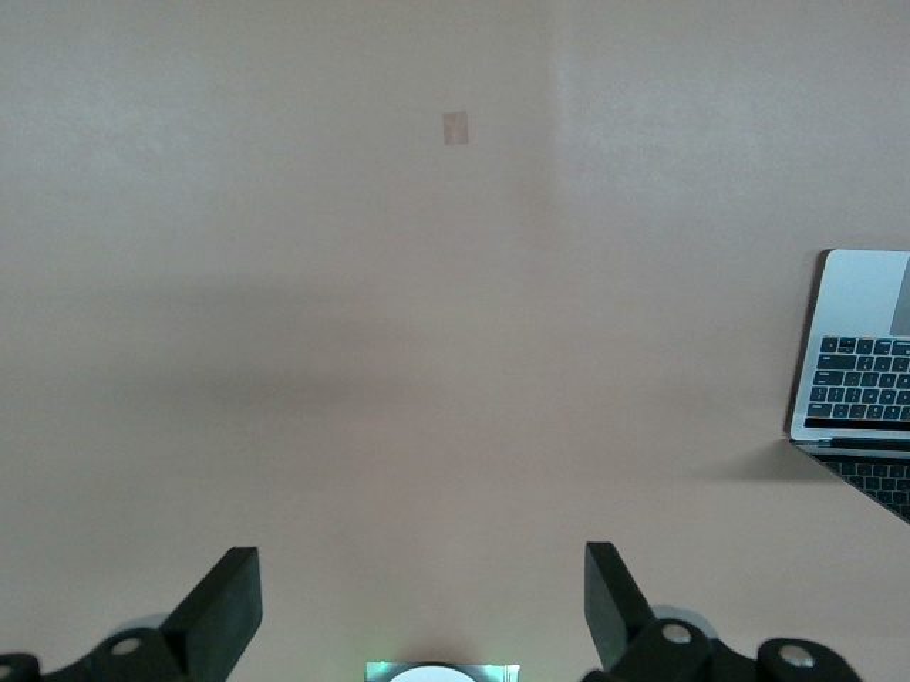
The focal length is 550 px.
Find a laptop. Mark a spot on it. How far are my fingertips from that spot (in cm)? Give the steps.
Where the fingertips would meet: at (424, 555), depth ≈ 16.4 cm
Laptop: at (848, 419), depth ≈ 60.2 cm
Ahead = object depth − fingertip depth = 60.2 − 16.4 = 43.8 cm
Right of the fingertips ≈ 43.9 cm
Down from the fingertips ≈ 1.8 cm
Total distance = √(ahead² + right² + down²) = √(43.8² + 43.9² + 1.8²) = 62.0 cm
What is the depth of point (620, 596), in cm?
11.8
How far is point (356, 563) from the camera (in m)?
0.657
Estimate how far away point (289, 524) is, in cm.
64.4
